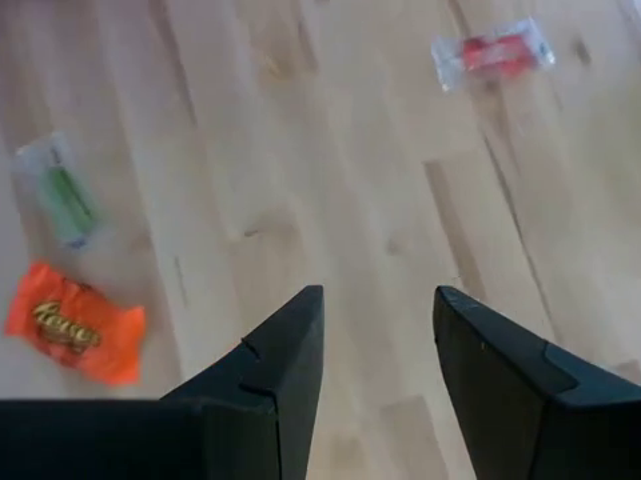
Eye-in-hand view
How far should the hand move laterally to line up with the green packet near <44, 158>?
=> left 20.7 cm
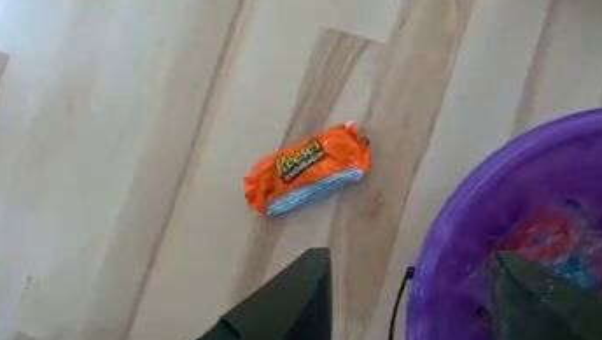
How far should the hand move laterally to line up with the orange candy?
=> left 3.8 cm
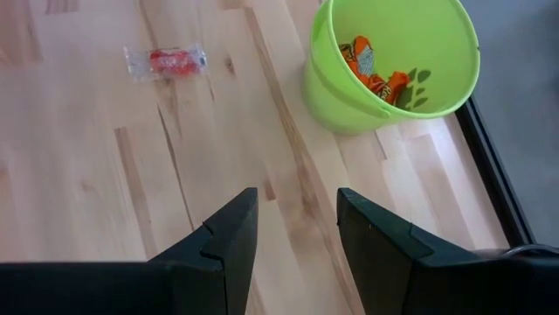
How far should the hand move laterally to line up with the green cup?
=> right 13.6 cm
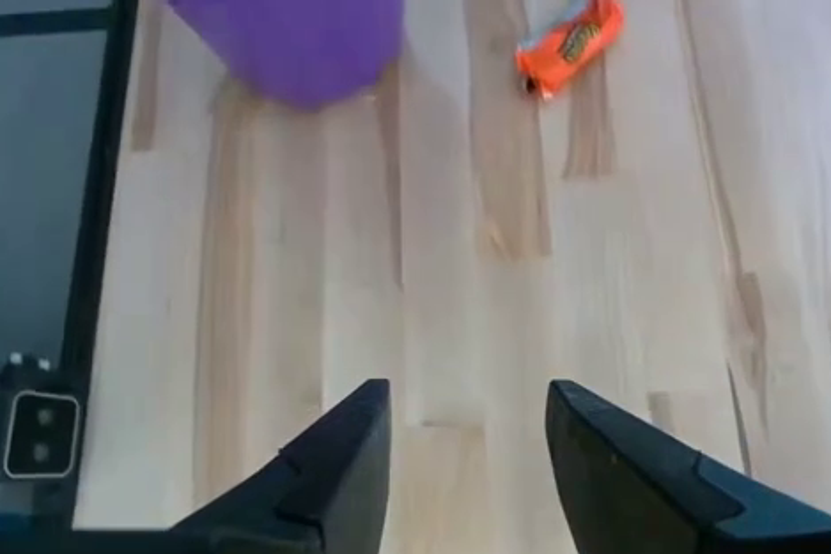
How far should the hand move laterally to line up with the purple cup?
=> left 7.5 cm
